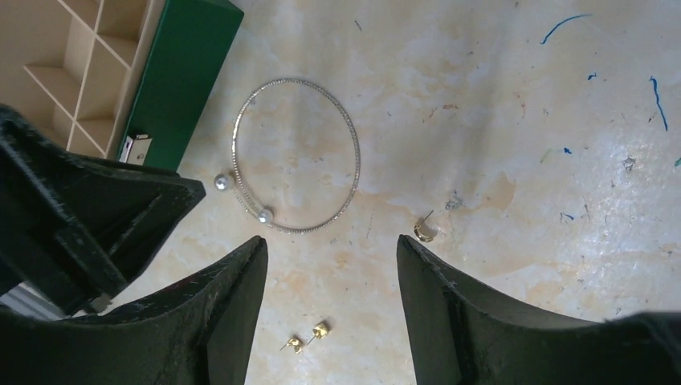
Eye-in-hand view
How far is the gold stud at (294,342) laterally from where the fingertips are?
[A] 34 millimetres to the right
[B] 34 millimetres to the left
B
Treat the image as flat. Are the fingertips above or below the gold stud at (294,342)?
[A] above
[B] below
A
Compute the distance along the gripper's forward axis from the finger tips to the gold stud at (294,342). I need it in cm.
1.0 centimetres
